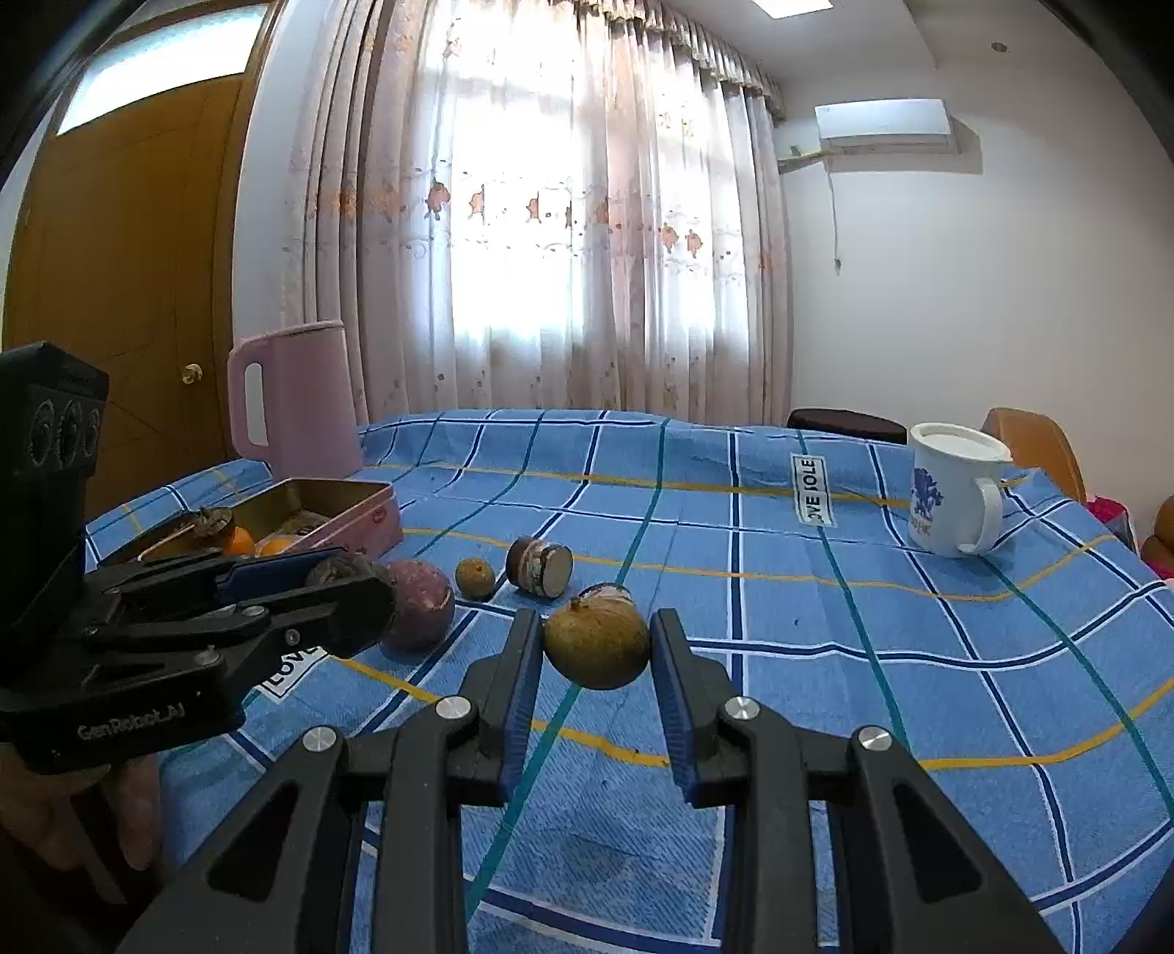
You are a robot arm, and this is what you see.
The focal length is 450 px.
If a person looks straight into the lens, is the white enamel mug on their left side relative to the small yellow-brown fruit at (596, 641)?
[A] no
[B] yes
[B] yes
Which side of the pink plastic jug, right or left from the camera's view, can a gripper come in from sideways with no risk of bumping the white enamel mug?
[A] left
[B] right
[A] left
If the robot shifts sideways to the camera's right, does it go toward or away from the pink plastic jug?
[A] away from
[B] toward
[A] away from
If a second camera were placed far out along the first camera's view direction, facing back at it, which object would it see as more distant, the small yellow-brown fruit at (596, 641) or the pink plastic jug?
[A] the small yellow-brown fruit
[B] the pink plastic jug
[A] the small yellow-brown fruit
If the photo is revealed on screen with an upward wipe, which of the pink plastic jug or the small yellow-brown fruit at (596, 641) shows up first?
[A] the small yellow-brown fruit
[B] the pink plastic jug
[A] the small yellow-brown fruit
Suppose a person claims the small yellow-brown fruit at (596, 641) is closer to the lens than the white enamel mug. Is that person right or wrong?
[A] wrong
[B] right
[B] right
